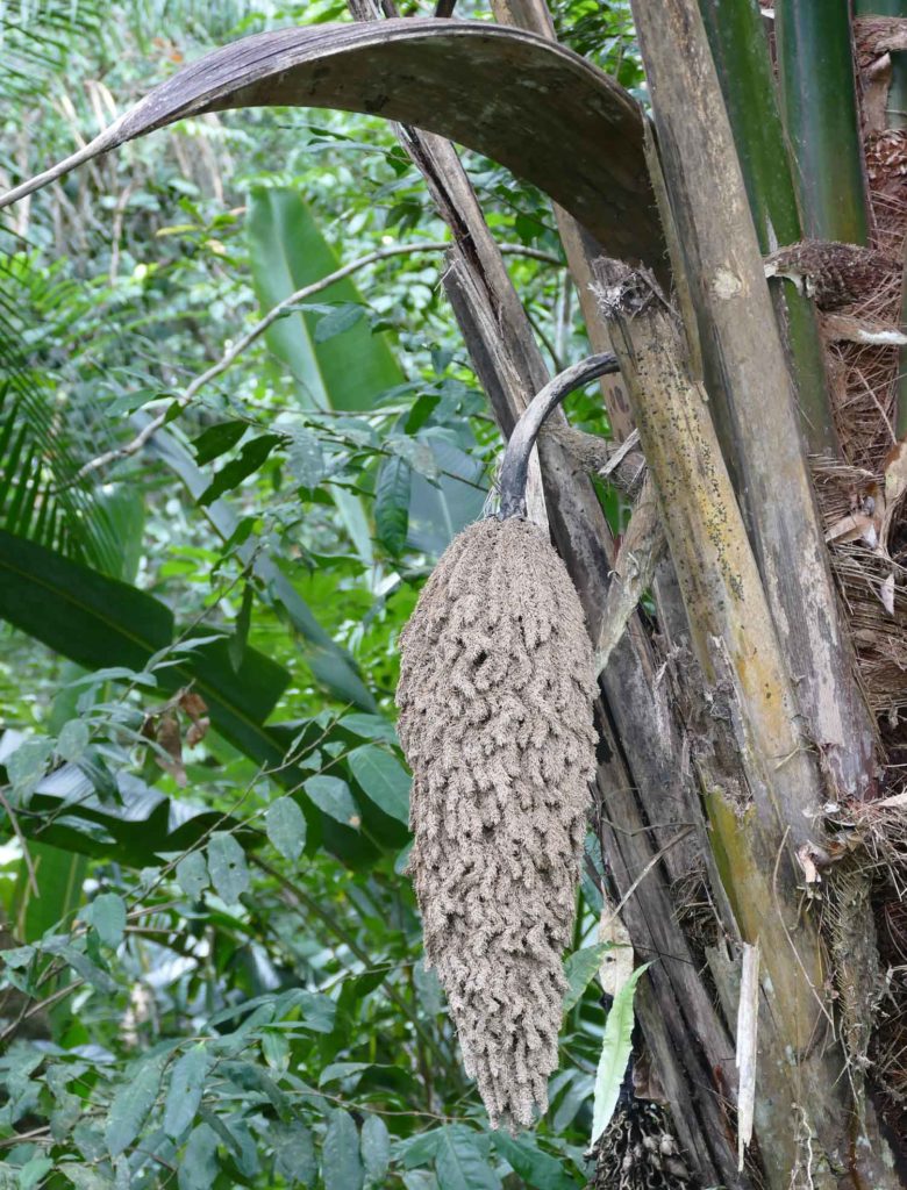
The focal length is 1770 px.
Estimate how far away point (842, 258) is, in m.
1.422
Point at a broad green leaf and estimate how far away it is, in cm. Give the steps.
Pixel: (294, 335)
Edge pixels: (272, 188), (369, 563)
Apparent size = √((369 − 272)² + (563 − 188)²) = 387 px
Physical size ≈ 62.3 cm
Distance = focal length × physical size / apparent size = 1770 × 62.3 / 387 = 284.9 cm
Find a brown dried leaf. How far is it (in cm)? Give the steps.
Pixel: (170, 747)
Edge pixels: (165, 714), (178, 785)
Apparent size = √((178 − 165)² + (785 − 714)²) = 72 px
Physical size ≈ 8.3 cm
Distance = focal length × physical size / apparent size = 1770 × 8.3 / 72 = 204.0 cm
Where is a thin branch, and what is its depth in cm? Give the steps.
Pixel: (261, 331)
Edge pixels: (71, 481), (540, 249)
Apparent size = √((540 − 71)² + (481 − 249)²) = 523 px
Physical size ≈ 65.1 cm
Distance = focal length × physical size / apparent size = 1770 × 65.1 / 523 = 220.3 cm
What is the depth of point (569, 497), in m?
1.475
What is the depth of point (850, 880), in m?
1.318
